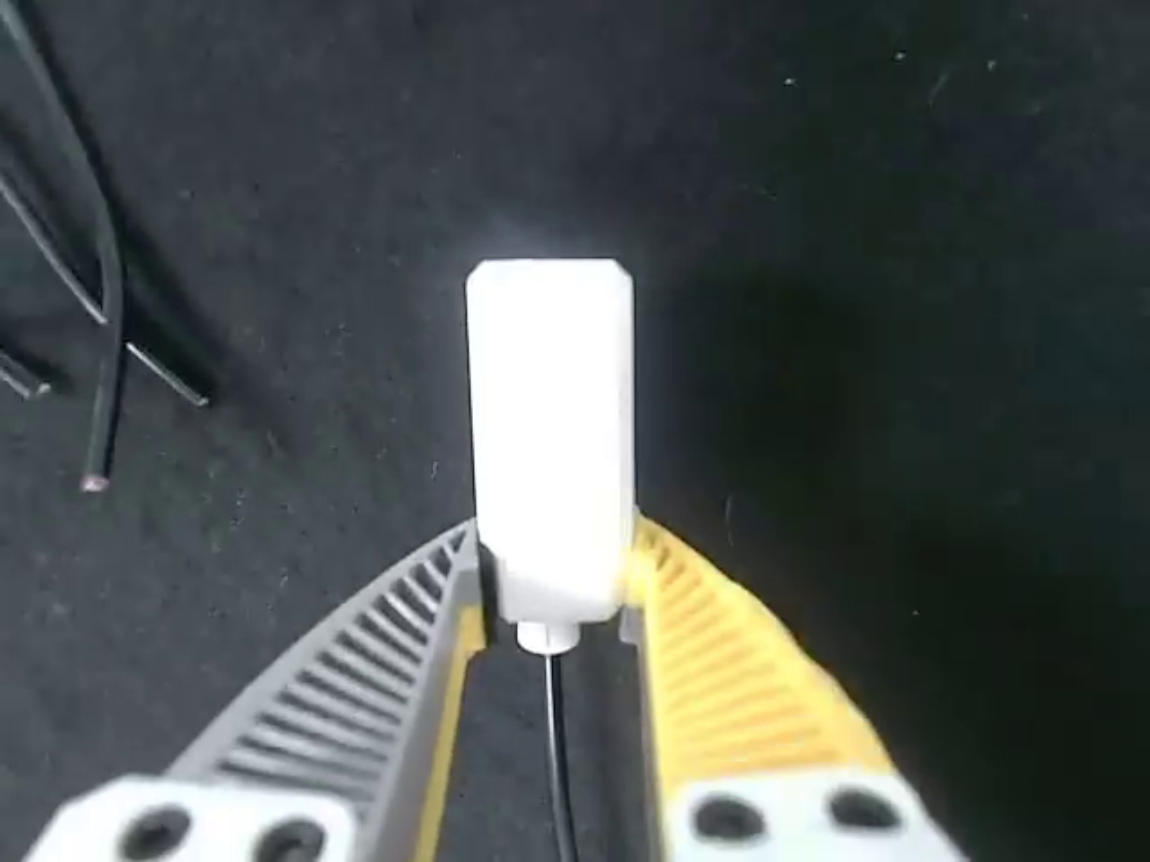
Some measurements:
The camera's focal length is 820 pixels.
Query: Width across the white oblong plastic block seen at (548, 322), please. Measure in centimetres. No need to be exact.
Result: 2 centimetres.
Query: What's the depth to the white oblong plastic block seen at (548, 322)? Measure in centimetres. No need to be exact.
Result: 11 centimetres.
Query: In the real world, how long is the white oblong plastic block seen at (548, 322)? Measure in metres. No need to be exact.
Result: 0.05 metres.
